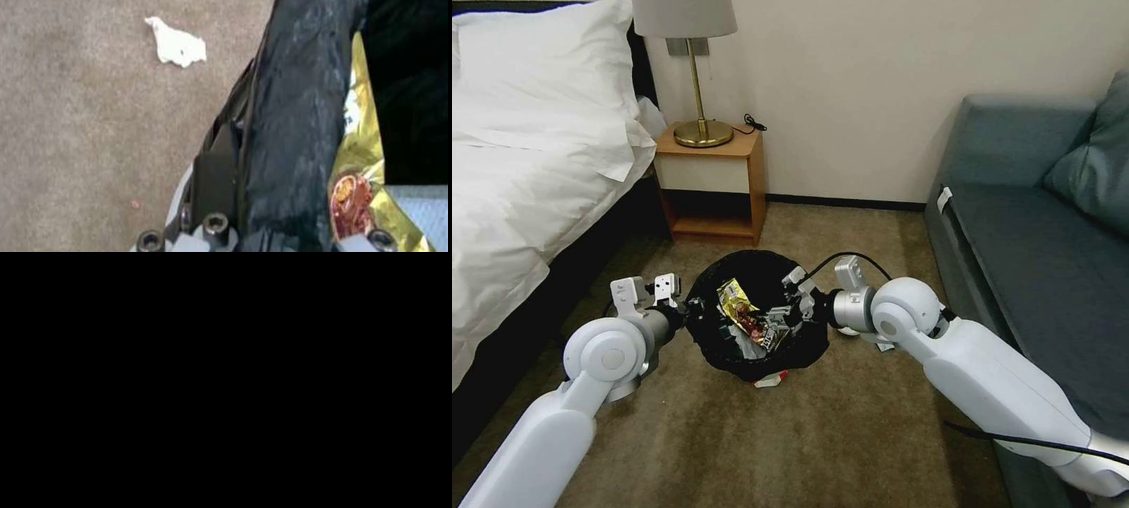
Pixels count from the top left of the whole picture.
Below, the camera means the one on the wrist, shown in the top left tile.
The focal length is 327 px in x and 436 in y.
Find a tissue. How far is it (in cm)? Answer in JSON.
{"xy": [176, 43], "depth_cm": 62.9}
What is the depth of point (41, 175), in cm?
47.6
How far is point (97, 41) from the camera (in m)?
0.587
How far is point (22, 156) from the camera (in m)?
0.476
